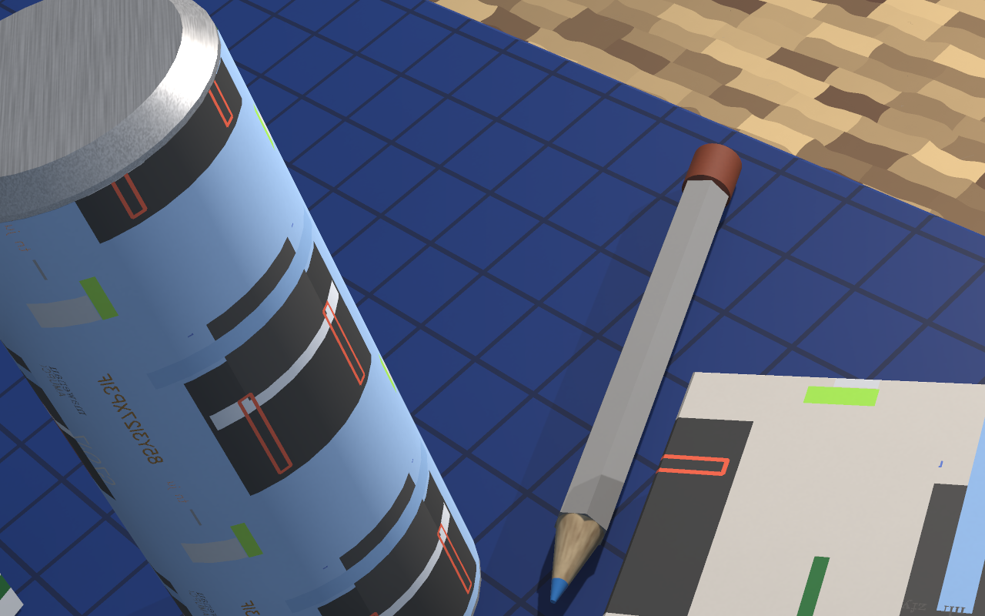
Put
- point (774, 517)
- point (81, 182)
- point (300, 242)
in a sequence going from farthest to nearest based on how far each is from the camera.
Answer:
point (774, 517) > point (300, 242) > point (81, 182)

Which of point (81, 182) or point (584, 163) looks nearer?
point (81, 182)

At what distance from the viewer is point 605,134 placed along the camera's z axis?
0.482m

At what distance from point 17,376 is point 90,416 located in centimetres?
16.6

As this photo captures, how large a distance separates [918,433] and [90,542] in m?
0.179

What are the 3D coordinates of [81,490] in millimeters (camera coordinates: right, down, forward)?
(-89, 39, 451)

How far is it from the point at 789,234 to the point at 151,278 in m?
0.173

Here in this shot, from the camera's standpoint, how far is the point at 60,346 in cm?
31.6

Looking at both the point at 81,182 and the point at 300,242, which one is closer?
the point at 81,182

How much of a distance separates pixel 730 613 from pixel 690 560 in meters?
0.014

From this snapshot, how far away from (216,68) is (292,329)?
44 millimetres

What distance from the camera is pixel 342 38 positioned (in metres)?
0.546

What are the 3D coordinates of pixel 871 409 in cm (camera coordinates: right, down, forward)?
(6.6, 1.8, 36.2)

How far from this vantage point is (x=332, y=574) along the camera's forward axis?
35.4cm

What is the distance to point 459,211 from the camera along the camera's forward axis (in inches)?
18.84

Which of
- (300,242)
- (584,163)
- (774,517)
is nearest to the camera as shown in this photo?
(300,242)

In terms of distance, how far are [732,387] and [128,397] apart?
11.4 cm

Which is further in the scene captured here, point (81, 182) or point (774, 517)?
point (774, 517)

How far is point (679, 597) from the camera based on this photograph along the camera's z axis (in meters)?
0.346

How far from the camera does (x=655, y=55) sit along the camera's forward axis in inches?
64.22

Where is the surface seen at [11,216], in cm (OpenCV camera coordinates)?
(-6.8, -1.3, 29.7)

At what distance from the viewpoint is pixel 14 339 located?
321mm

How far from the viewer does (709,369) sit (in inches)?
16.43
